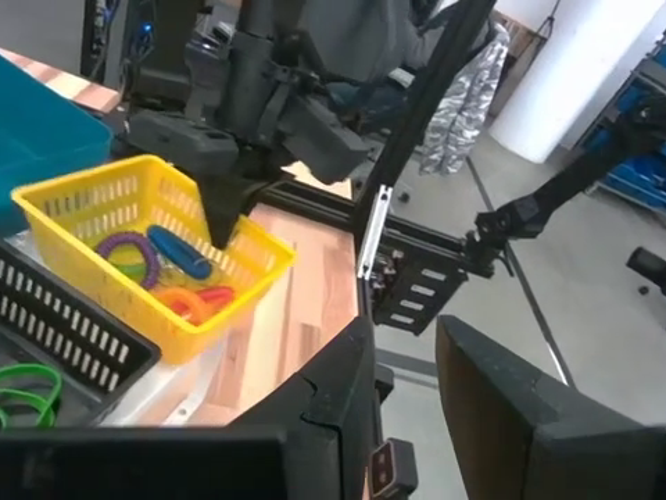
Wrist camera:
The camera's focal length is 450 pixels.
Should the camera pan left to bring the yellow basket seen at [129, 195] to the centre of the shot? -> Yes
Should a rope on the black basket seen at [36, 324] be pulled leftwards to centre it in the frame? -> No
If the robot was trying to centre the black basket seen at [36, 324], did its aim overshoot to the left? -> No
